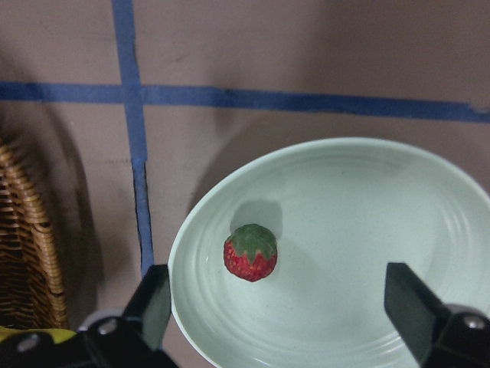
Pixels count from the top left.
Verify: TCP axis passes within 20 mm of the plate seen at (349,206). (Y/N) N
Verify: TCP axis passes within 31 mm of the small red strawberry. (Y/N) Y
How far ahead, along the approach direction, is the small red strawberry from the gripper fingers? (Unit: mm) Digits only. 32
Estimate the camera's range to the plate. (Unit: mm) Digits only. 204
